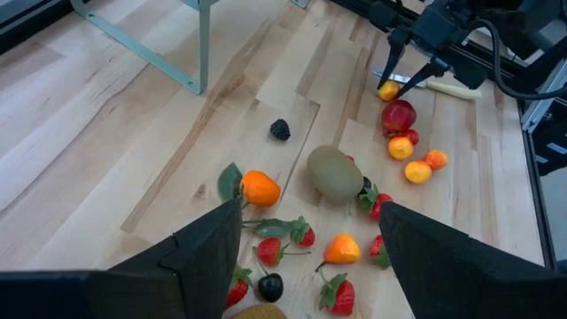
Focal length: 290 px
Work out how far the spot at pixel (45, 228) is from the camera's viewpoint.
Around 10.0 inches
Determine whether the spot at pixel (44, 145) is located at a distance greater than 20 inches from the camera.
No
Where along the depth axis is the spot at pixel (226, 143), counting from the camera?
Around 13.6 inches
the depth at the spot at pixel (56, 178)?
Around 10.8 inches
